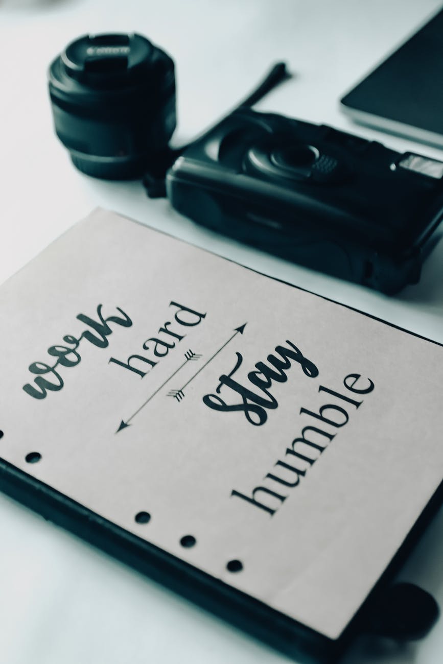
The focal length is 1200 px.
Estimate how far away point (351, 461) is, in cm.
48.4
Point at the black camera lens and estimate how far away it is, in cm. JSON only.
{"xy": [113, 103], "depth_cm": 61.0}
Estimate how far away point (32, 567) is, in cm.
47.3
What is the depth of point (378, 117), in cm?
69.4
